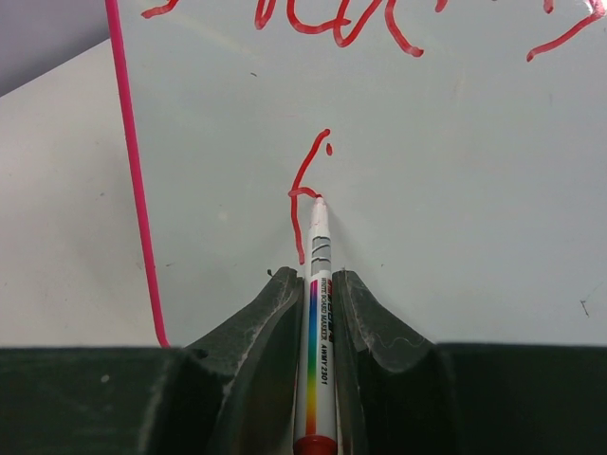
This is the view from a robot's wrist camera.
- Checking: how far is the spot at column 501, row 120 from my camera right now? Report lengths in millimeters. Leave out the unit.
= 175
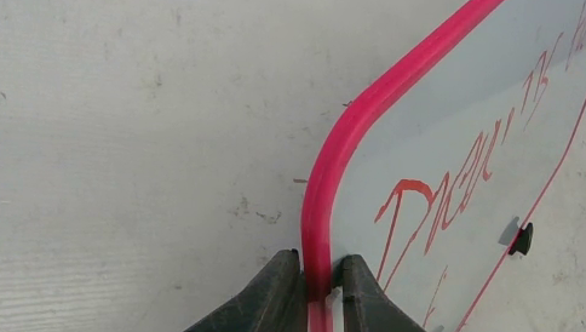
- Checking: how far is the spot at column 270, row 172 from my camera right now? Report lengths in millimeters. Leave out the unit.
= 399
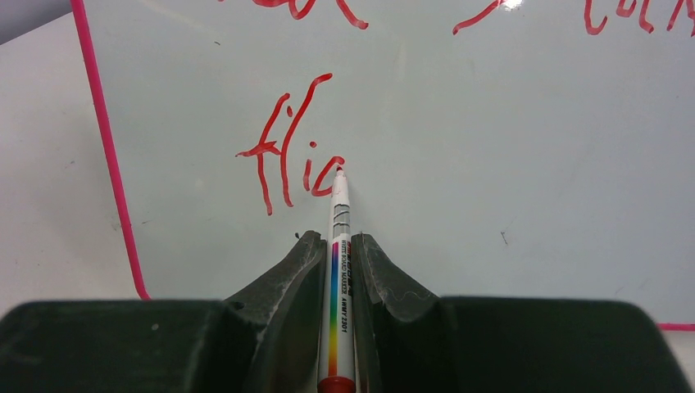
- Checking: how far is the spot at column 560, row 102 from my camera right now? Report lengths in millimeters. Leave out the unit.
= 189
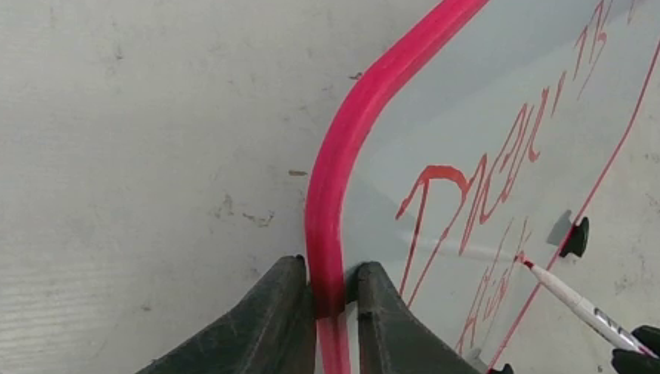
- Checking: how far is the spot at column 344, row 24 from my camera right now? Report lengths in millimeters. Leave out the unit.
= 460
